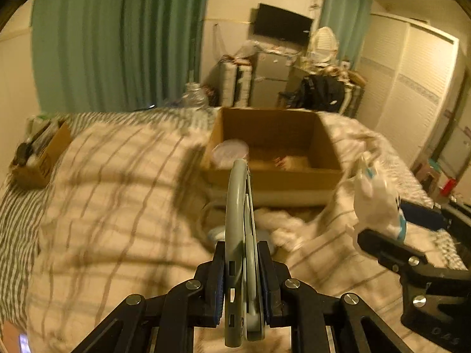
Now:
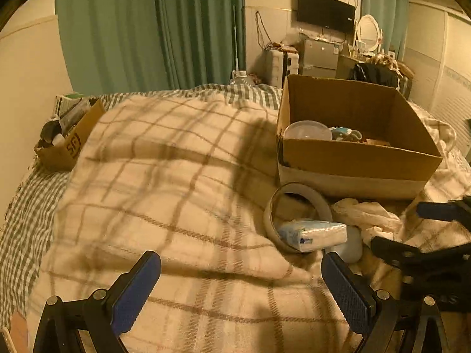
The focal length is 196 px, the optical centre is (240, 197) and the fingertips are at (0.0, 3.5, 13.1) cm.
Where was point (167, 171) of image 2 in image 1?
[126, 193]
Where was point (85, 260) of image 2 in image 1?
[78, 259]
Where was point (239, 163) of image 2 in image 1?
[179, 184]
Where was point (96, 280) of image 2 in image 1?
[86, 272]
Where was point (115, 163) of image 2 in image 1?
[87, 186]
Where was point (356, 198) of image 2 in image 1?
[269, 208]
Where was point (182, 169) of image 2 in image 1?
[136, 191]
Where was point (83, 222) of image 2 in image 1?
[71, 232]
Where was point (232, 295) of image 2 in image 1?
[171, 275]
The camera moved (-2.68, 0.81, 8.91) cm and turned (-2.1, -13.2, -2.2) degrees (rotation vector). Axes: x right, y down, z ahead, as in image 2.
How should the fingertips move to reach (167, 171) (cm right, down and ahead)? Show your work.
Match in image 1: (126, 193)
Lens distortion: too large to triangulate
Depth by eye: about 21.6 cm
Right of the camera: about -8.5 cm
Down from the camera: about -3.0 cm
From the fingertips = (right, down, depth) - fingertips = (-8.5, -3.0, 21.6) - (0.0, 3.5, 13.1) = (-8.5, -6.5, 8.5) cm
Is that point where the fingertips would close? no
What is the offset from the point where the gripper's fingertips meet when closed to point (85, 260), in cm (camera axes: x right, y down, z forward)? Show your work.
Match in image 1: (78, 259)
Lens distortion: too large to triangulate
Depth by eye: about 11.9 cm
Right of the camera: about -12.9 cm
Down from the camera: about 5.3 cm
From the fingertips = (right, down, depth) - fingertips = (-12.9, 5.3, 11.9) - (0.0, 3.5, 13.1) = (-12.9, 1.8, -1.2) cm
Is that point where the fingertips would close? no
